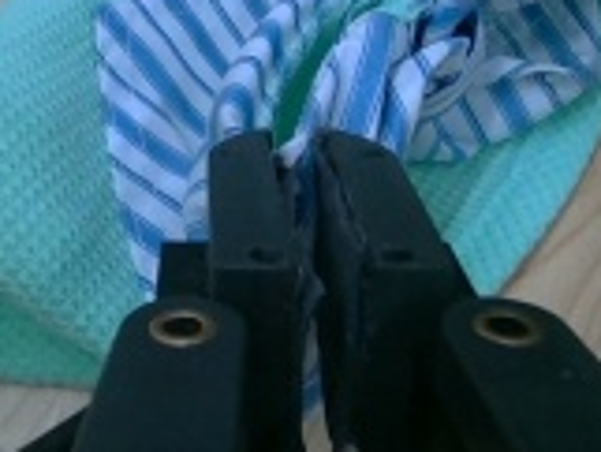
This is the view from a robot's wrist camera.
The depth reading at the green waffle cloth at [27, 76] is 14.8 centimeters.
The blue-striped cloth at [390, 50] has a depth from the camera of 13.7 centimeters.
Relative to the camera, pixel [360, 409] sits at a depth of 8.1 centimeters.
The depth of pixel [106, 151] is 15.2 centimeters.
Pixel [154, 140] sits 15.3 centimeters from the camera.
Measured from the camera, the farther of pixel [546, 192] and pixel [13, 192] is pixel [546, 192].
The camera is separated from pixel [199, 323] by 7.4 centimeters.
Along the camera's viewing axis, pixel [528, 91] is 17.2 centimeters out.
